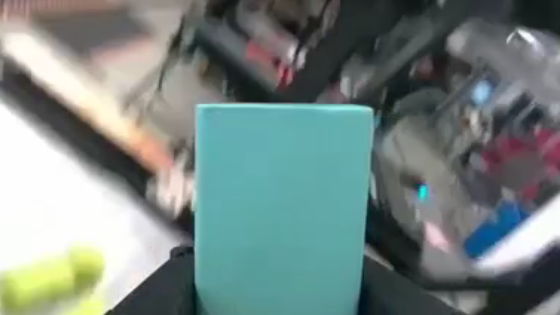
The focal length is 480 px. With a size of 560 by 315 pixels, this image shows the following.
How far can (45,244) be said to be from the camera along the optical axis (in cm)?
45.4

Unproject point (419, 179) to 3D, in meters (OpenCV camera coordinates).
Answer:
(0.415, 0.068, 1.508)

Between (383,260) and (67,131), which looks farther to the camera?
(383,260)

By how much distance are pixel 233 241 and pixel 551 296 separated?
596 millimetres

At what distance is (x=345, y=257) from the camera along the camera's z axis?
85 mm

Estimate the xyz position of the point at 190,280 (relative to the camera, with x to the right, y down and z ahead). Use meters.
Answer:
(-0.017, 0.023, 0.086)

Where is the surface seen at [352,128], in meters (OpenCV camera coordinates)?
(0.012, -0.005, 0.084)

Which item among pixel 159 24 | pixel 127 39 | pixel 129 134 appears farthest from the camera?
pixel 159 24

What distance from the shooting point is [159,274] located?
8.7 centimetres

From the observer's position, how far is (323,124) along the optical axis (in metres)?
0.084

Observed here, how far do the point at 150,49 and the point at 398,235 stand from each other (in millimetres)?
2992

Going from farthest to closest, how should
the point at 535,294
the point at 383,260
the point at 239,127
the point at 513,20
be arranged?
the point at 383,260
the point at 535,294
the point at 513,20
the point at 239,127

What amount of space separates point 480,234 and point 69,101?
422.5 cm

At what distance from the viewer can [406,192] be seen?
126.2 cm

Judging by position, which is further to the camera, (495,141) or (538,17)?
(495,141)

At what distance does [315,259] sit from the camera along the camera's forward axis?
0.279ft

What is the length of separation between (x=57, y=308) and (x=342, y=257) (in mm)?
400

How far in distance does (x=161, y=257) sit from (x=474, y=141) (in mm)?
4957

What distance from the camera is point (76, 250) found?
42.7cm

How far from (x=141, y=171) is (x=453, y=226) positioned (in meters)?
4.516

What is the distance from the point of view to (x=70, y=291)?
0.412m

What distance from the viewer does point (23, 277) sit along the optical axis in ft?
1.222

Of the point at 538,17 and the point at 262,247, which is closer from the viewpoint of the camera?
the point at 262,247
